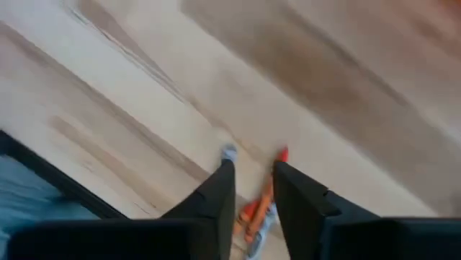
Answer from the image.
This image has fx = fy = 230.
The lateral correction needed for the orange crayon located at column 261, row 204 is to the right.
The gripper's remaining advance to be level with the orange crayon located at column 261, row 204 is 6.2 cm.
